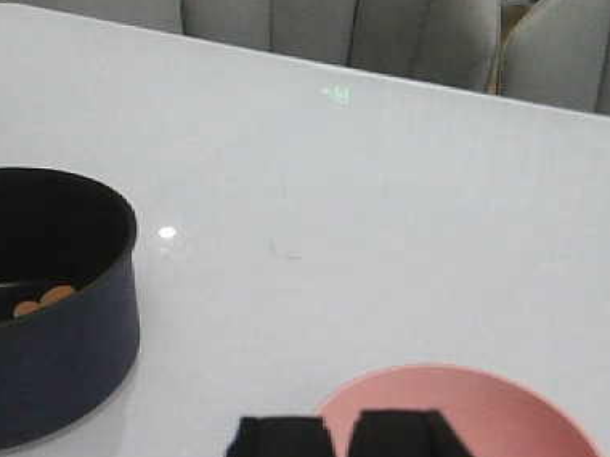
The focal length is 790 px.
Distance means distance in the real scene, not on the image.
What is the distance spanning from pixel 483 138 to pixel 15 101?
0.476 metres

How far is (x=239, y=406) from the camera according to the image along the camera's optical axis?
44.3 cm

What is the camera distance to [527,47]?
1015mm

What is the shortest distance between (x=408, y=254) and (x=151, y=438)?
0.812 feet

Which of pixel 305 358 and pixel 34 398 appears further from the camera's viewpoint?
pixel 305 358

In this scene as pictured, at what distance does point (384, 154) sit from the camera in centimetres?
73.6

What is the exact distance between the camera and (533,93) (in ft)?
3.389

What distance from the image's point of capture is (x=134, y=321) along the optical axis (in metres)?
0.468

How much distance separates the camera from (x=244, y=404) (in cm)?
44.4

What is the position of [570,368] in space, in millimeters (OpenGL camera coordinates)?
(162, -85, -477)

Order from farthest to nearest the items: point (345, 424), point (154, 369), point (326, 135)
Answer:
1. point (326, 135)
2. point (154, 369)
3. point (345, 424)

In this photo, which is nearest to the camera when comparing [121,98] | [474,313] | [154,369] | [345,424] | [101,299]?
[345,424]

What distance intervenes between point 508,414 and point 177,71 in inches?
25.56

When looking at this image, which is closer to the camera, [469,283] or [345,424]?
[345,424]

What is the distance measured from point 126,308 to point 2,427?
0.087m

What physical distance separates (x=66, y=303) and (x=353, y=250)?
25.6 centimetres

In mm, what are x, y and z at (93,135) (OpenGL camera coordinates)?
(-200, 88, -761)

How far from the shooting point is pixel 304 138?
0.761 m

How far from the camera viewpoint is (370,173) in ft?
2.296

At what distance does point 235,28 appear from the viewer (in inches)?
47.74

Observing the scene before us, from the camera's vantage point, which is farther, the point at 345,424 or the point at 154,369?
the point at 154,369

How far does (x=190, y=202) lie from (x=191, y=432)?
0.856 ft

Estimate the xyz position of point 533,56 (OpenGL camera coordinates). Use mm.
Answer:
(293, 219, -1018)
